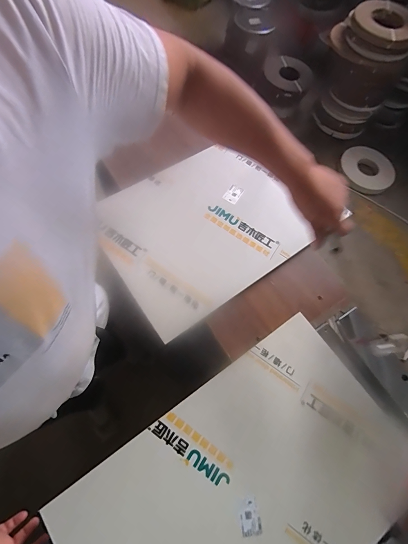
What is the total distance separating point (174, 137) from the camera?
35.36 inches

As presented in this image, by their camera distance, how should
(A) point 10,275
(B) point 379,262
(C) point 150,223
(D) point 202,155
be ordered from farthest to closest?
(B) point 379,262 > (D) point 202,155 > (C) point 150,223 > (A) point 10,275

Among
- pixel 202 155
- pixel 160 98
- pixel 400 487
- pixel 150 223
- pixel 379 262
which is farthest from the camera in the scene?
pixel 379 262

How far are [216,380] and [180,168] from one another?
56.7 centimetres

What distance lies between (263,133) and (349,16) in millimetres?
2135

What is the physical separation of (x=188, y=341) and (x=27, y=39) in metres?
0.55

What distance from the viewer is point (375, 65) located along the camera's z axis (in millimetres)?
1854

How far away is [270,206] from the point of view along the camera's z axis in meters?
0.81

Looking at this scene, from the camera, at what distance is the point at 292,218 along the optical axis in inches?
31.11

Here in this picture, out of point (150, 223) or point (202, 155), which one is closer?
point (150, 223)

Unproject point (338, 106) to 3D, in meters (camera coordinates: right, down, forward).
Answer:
(0.951, -1.184, 2.096)

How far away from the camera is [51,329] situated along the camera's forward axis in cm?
29.8

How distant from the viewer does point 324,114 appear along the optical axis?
2.19 m

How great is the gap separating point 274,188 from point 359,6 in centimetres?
184.8

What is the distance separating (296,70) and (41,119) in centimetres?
255.3

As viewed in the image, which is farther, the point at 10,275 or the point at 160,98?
the point at 160,98

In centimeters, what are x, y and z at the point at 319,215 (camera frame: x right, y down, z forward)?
(19.4, -9.7, 50.0)

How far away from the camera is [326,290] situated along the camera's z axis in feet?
2.44

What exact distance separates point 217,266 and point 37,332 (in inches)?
19.34

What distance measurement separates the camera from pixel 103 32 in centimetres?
26.0

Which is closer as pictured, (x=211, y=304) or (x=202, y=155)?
(x=211, y=304)

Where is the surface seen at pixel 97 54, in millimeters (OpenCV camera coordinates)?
(-96, -196, 259)

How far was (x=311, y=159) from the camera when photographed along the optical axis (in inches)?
19.61
